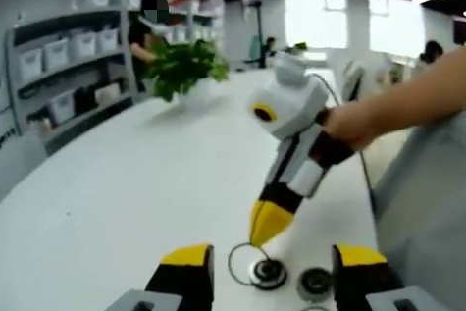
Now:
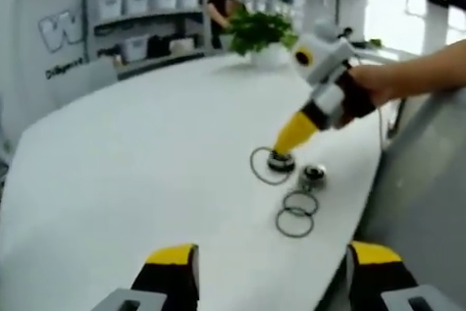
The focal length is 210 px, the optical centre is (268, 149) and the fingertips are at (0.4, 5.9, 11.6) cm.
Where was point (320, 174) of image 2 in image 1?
[325, 282]
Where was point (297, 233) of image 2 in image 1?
out of view
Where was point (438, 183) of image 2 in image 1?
[443, 241]
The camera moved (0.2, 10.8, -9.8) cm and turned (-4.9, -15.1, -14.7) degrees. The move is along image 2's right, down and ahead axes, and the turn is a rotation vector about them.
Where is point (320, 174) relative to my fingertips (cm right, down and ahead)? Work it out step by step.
Match in image 1: (325, 282)
Lens distortion: too large to triangulate
Estimated depth ≈ 27.7 cm
Right of the camera = (x - centre x) * depth / focal length = (320 - 268) * 27.7 / 210 = 6.9 cm
Down from the camera = (y - centre y) * depth / focal length = (174 - 149) * 27.7 / 210 = 3.3 cm
Offset = (right, down, depth) - fingertips = (6.9, 3.3, 27.7) - (0.4, 5.9, 11.6) = (6.5, -2.6, 16.1) cm
Between the fingers? no
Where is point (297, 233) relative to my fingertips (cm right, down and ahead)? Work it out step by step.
Match in image 1: out of view, so can't triangulate
Estimated depth ≈ 22.0 cm
Right of the camera ≈ 3.3 cm
Down from the camera ≈ 9.4 cm
Offset = (right, down, depth) - fingertips = (3.3, 9.4, 22.0) - (0.4, 5.9, 11.6) = (2.9, 3.5, 10.4) cm
Between the fingers? no
